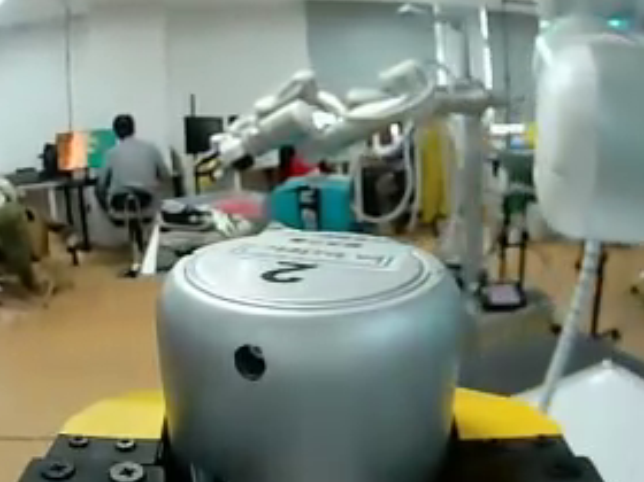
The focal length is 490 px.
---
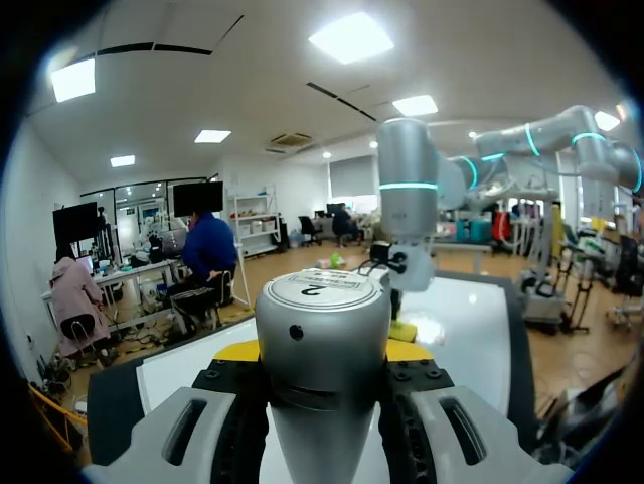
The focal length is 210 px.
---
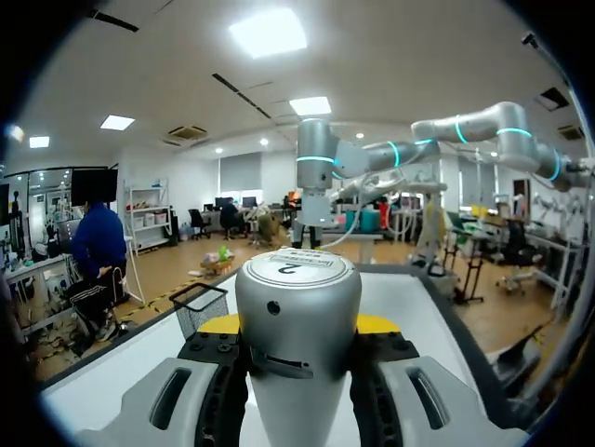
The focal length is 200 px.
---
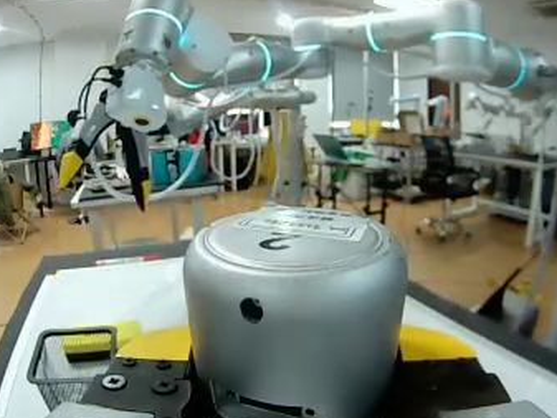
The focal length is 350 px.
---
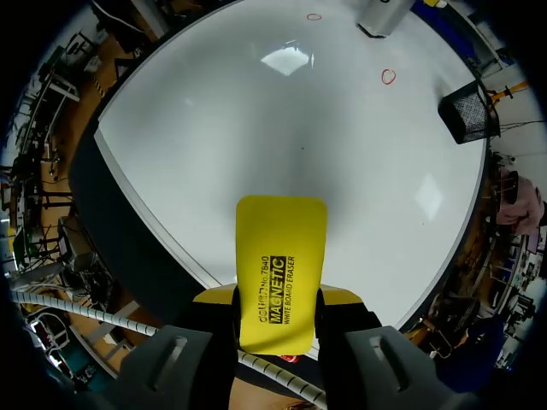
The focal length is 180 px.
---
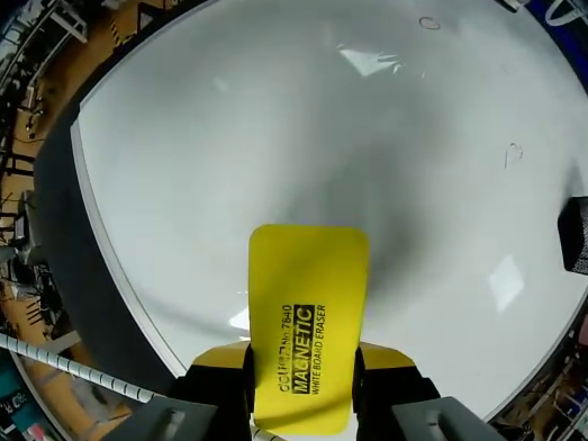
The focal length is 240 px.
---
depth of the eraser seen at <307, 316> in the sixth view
0.09 metres, roughly.

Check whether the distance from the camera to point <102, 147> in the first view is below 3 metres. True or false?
False.

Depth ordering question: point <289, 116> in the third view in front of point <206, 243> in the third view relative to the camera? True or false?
True.

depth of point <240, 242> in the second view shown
Its depth is about 4.67 metres.

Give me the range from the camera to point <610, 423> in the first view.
Roughly 0.46 metres from the viewpoint.

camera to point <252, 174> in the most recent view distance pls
0.15 metres from the camera.

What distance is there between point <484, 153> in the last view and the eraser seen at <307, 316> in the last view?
Close to 0.19 metres.

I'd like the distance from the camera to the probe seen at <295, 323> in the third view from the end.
The probe seen at <295, 323> in the third view from the end sits about 0.06 metres away.

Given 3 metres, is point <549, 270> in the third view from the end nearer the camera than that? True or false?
True.

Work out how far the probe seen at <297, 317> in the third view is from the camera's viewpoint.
Close to 0.06 metres.

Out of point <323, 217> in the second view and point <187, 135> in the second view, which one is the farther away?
Farther: point <323, 217> in the second view

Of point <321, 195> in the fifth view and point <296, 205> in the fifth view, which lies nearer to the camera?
Point <296, 205> in the fifth view, by the look of it.

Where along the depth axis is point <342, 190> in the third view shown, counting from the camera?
Point <342, 190> in the third view shown sits about 1.65 metres away.

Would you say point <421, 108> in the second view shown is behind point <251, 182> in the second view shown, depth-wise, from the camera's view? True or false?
False.

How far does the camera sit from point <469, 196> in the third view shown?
Close to 3.32 metres.

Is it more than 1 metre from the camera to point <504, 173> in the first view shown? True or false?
True.

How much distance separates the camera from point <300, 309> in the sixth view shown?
It's about 0.09 metres away.

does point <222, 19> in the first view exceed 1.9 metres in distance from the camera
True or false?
True.

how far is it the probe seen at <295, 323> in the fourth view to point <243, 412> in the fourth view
About 0.03 metres apart.

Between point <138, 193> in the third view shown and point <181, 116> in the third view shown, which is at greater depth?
I think point <138, 193> in the third view shown.

